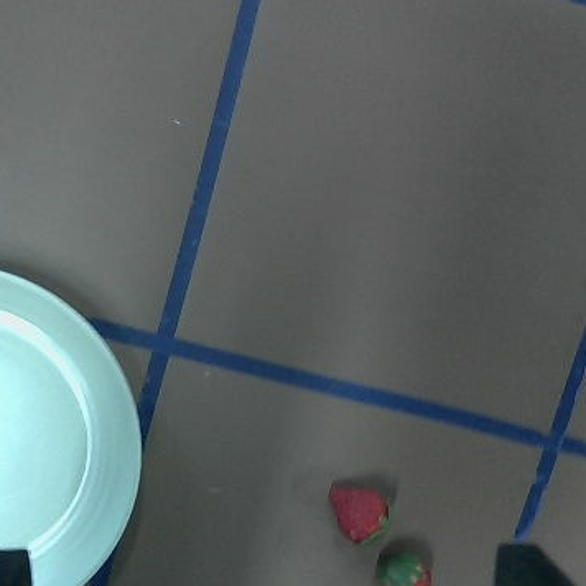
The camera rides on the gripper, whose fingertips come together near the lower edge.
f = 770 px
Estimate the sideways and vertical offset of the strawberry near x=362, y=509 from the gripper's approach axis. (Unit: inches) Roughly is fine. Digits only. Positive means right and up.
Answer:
(3, -4)
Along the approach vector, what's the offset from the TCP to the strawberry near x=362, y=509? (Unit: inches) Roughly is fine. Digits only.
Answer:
10
